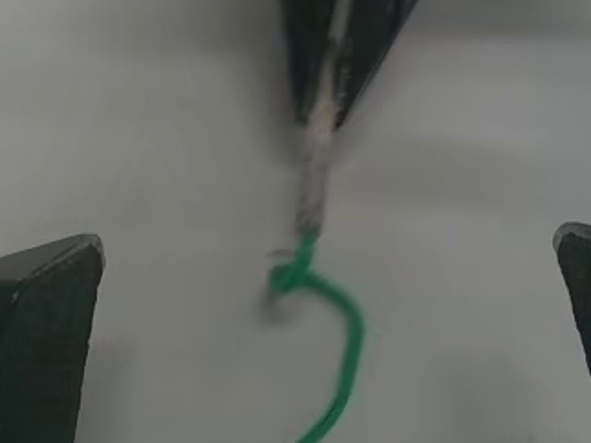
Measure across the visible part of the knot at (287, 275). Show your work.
Actual size ~ 1.2 cm
Opposite edges: (273, 292), (313, 247)
Apparent size = sqrt((313 - 273)**2 + (292 - 247)**2) = 60 px
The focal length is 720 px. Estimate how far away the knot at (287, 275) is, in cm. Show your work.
Distance from the camera = focal length * actual size / apparent size = 720 * 1.2 / 60 = 14.4 cm
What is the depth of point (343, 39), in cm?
14.6
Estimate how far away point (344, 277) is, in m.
0.139
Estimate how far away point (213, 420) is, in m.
0.123
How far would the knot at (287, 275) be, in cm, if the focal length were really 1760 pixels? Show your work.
Distance from the camera = focal length * actual size / apparent size = 1760 * 1.2 / 60 = 35.2 cm
